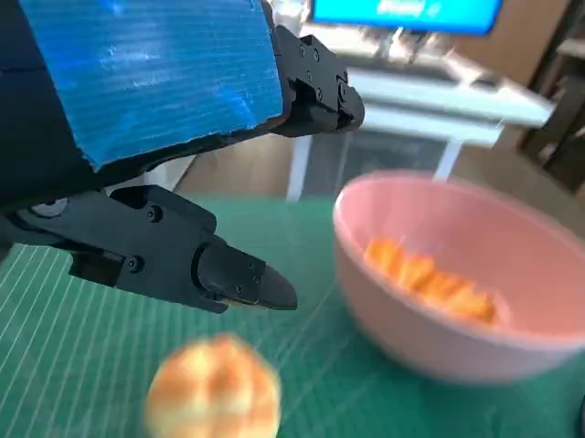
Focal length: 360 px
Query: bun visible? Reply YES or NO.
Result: YES
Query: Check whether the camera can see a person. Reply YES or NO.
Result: NO
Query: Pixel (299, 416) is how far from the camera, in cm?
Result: The depth is 22.9 centimeters.
